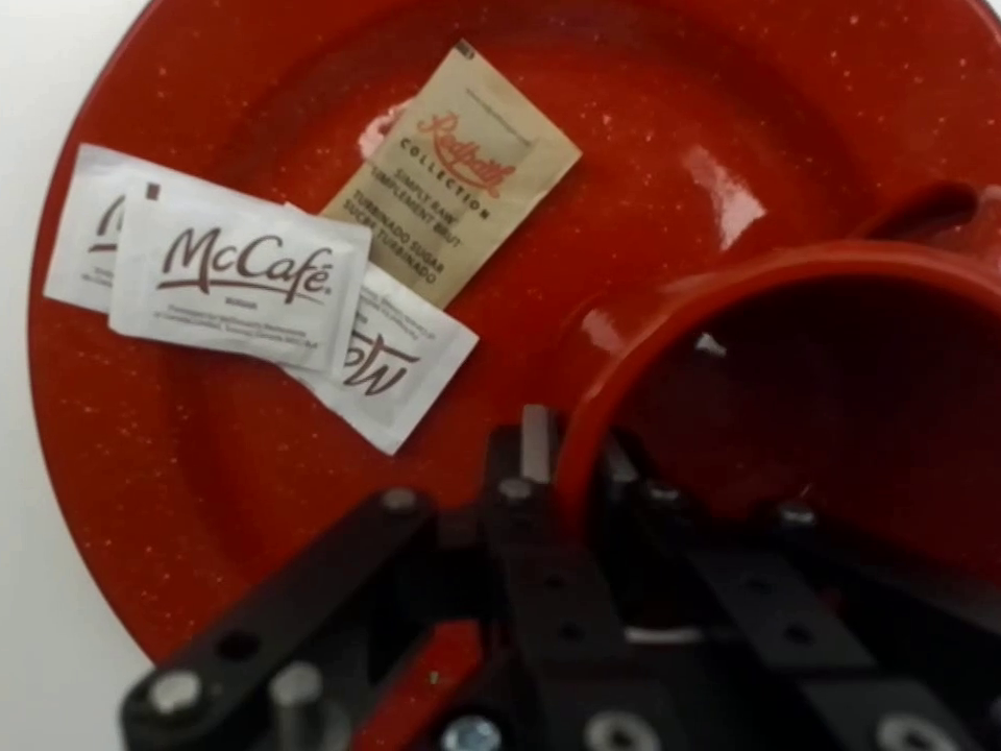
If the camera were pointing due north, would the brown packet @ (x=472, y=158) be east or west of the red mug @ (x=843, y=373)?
West.
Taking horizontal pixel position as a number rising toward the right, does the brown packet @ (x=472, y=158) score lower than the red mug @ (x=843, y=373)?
Yes.
